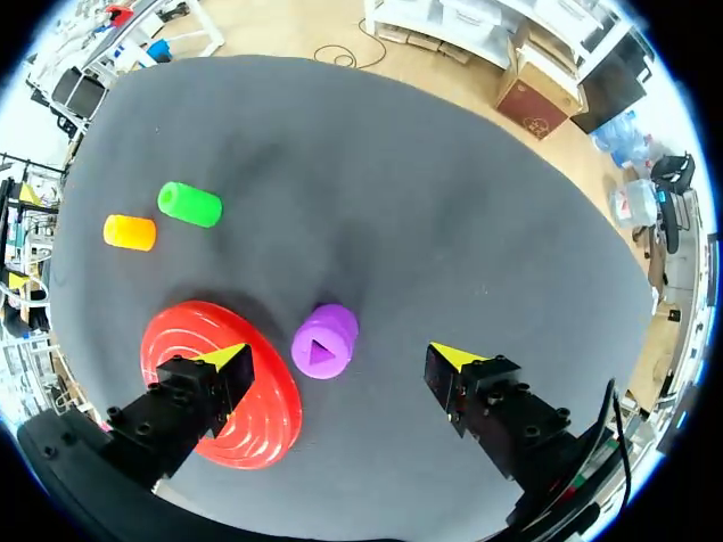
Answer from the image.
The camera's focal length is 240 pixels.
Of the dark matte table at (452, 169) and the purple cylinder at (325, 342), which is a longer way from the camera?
My answer is the dark matte table.
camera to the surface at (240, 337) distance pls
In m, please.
About 0.158 m from the camera.
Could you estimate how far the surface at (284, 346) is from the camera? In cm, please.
About 17.1 cm from the camera.
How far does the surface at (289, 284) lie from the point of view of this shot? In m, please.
It's roughly 0.170 m from the lens.
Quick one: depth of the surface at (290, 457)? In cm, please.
The surface at (290, 457) sits about 17.3 cm away.
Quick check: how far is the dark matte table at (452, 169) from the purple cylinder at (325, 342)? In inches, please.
5.9 in
